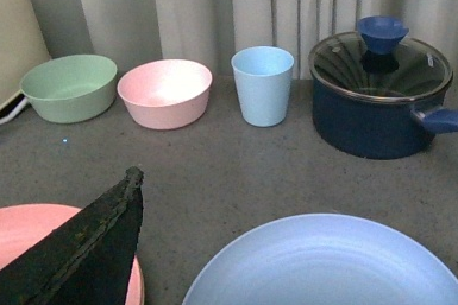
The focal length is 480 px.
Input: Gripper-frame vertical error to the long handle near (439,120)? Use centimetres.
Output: Move the gripper 19.7 cm down.
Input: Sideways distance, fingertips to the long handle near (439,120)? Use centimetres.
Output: 13.4 cm to the right, roughly.
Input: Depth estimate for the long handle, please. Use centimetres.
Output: About 47.2 cm from the camera.
